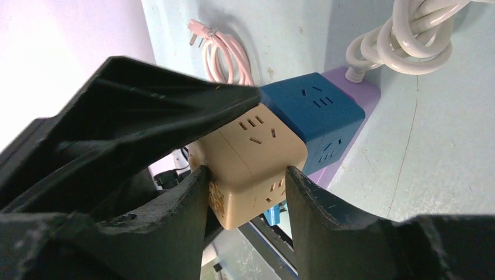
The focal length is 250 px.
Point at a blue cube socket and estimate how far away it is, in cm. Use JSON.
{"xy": [313, 107], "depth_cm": 17.7}
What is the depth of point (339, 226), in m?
0.063
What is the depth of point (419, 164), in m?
0.197
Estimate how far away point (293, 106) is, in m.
0.175
